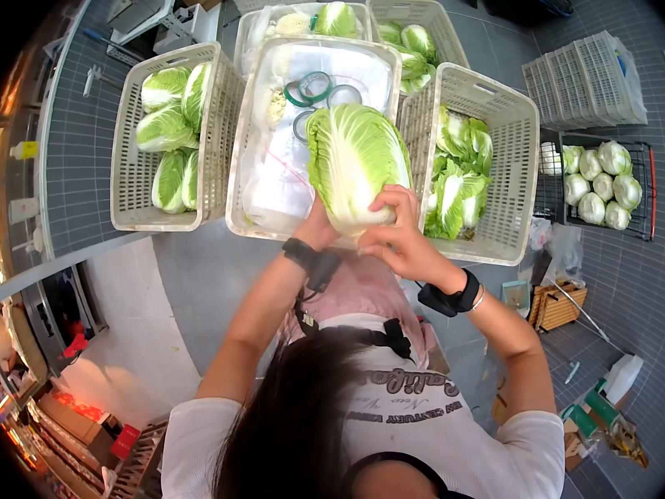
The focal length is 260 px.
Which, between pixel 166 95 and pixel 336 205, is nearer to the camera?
pixel 336 205

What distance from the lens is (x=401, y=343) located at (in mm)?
396

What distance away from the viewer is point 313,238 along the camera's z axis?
429mm

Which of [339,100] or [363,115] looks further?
[339,100]

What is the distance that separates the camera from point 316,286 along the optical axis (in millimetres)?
405

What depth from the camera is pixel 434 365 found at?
4.837 feet

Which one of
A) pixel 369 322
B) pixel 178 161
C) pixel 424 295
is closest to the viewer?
pixel 424 295

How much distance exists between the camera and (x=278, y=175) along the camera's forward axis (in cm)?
68.0

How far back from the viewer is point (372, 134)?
0.311 m

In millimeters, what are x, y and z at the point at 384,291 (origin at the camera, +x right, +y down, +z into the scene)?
(112, 92, 540)

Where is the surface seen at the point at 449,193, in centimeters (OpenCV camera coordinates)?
(47.3, -22.9, 94.3)

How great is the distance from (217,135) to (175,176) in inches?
11.27

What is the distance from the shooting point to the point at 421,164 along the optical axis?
736 mm

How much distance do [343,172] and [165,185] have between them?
0.853 meters

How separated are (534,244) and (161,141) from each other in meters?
2.298

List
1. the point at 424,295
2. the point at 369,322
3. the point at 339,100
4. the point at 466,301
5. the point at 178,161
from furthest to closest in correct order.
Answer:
the point at 178,161 > the point at 339,100 > the point at 369,322 > the point at 424,295 > the point at 466,301

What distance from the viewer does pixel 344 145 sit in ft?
1.069

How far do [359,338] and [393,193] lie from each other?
9.11 inches

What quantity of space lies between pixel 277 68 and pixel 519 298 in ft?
6.659

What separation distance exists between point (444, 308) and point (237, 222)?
0.569 meters

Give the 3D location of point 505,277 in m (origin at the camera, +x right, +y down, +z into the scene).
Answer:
(1.189, 0.193, 1.470)

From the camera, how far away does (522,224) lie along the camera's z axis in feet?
2.324

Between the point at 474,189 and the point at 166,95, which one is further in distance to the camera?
the point at 474,189
